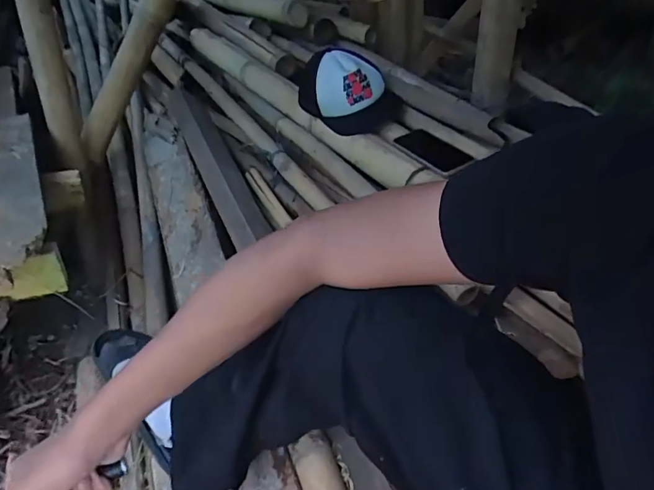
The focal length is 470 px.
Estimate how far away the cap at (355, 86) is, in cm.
109.6
